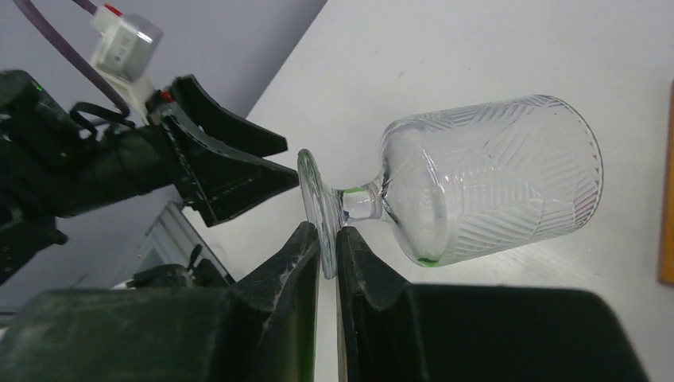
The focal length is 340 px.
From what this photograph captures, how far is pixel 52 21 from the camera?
479 mm

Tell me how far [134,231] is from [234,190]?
55.6 cm

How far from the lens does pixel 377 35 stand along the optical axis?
60.3cm

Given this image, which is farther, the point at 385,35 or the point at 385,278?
the point at 385,35

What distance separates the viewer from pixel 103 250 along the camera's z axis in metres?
0.693

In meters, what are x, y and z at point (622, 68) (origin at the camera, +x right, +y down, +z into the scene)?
(0.332, -0.139, 0.390)

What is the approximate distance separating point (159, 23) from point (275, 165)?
44.7 centimetres

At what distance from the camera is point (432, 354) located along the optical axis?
0.030m

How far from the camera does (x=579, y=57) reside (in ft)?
1.372

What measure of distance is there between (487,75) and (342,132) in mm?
231

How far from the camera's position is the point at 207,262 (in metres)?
0.610

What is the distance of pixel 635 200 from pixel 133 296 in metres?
0.452

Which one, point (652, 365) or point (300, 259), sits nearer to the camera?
point (300, 259)

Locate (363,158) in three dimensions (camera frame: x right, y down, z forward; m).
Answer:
(0.045, -0.048, 0.531)

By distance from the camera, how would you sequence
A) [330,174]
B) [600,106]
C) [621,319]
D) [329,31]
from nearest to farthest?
1. [621,319]
2. [600,106]
3. [330,174]
4. [329,31]

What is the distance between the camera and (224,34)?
2.141 feet

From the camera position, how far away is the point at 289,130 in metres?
0.635
